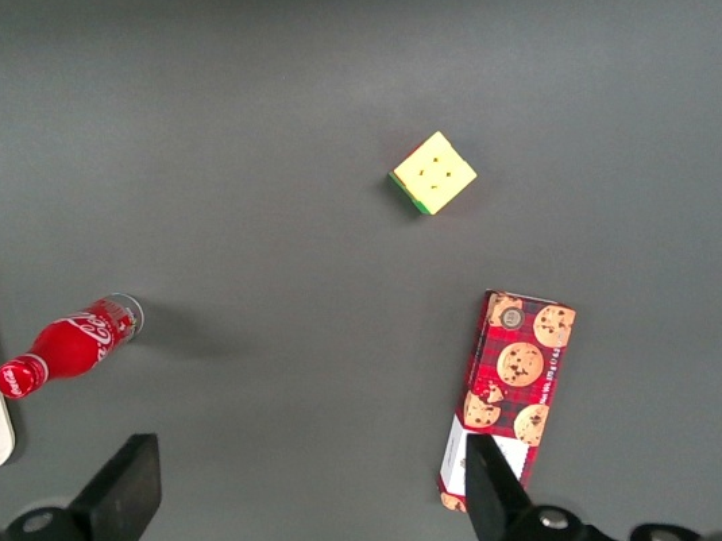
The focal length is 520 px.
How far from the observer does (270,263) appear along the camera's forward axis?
55.2cm

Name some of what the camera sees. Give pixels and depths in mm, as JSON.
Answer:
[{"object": "red cookie box", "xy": [506, 400], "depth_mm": 549}, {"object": "coke bottle", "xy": [68, 346], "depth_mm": 425}, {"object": "coloured cube", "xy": [433, 173], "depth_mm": 493}]

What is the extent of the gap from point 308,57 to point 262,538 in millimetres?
538

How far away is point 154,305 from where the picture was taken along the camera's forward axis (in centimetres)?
54.9

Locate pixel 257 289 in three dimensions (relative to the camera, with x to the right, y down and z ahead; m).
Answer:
(-0.112, 0.020, 0.555)

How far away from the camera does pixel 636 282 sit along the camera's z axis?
58.4 centimetres

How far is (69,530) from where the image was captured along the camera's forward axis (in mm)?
92

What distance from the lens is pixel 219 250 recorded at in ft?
1.790

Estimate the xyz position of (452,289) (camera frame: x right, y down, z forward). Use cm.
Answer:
(9.9, 2.0, 57.0)

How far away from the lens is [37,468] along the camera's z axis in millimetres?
568

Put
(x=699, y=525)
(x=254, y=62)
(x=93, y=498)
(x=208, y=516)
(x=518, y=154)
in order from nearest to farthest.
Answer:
(x=93, y=498) → (x=254, y=62) → (x=518, y=154) → (x=208, y=516) → (x=699, y=525)

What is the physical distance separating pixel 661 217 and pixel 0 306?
721 millimetres

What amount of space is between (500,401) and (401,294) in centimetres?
15.1

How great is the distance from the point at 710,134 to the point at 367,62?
37.5cm

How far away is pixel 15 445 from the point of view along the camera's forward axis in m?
0.562

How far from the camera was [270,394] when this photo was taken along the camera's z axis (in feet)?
1.883

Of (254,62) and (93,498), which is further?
(254,62)

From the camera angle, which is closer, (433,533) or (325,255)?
(325,255)
